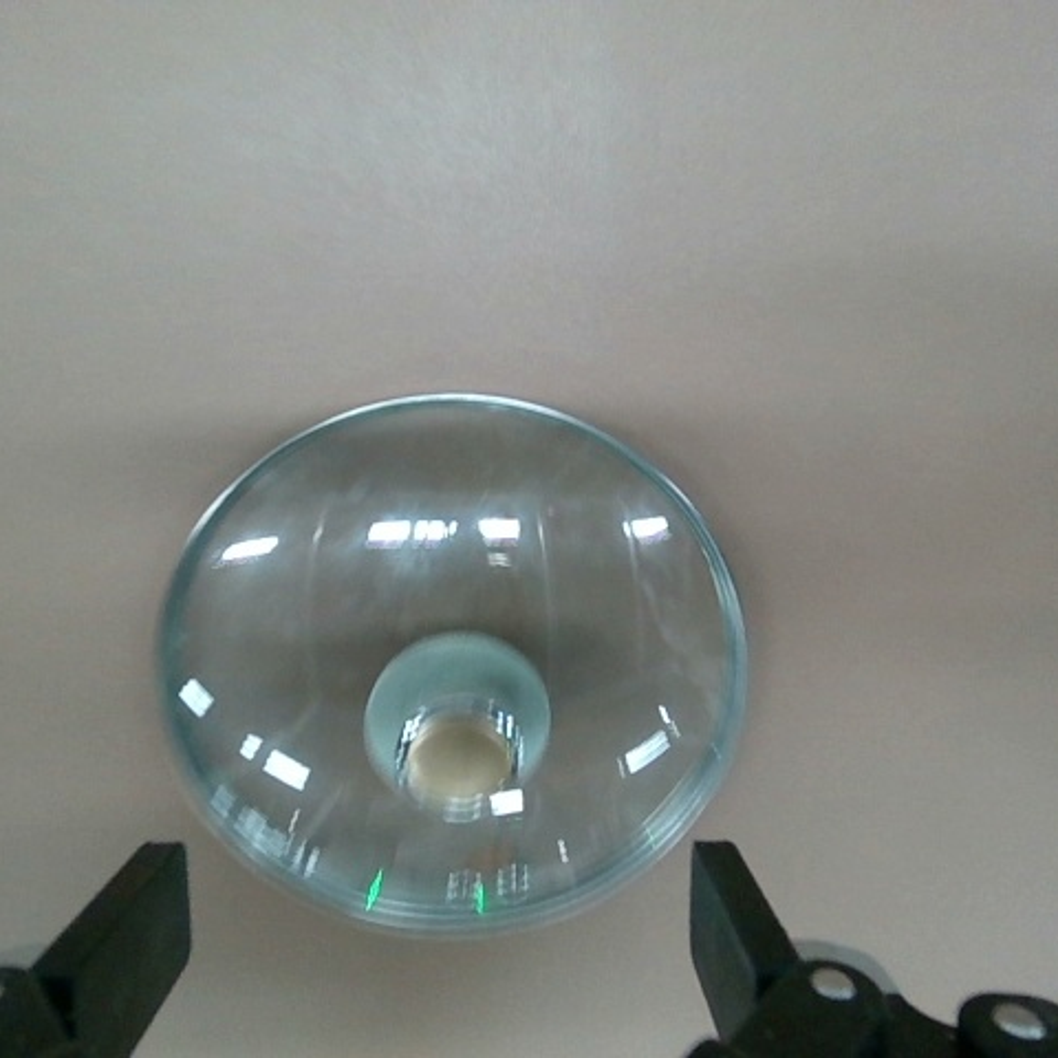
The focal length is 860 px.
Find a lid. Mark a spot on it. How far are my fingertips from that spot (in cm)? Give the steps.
Where the fingertips would meet: at (442, 861), depth ≈ 16.4 cm
Lid: at (448, 574), depth ≈ 31.9 cm
Forward = object depth - fingertip depth = 31.9 - 16.4 = 15.5 cm
Right of the fingertips ≈ -0.7 cm
Down from the fingertips ≈ -4.9 cm
Distance = √(forward² + right² + down²) = √(15.5² + (-0.7)² + (-4.9)²) = 16.3 cm
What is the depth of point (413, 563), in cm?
31.7
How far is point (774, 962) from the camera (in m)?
0.11
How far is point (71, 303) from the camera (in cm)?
28.4
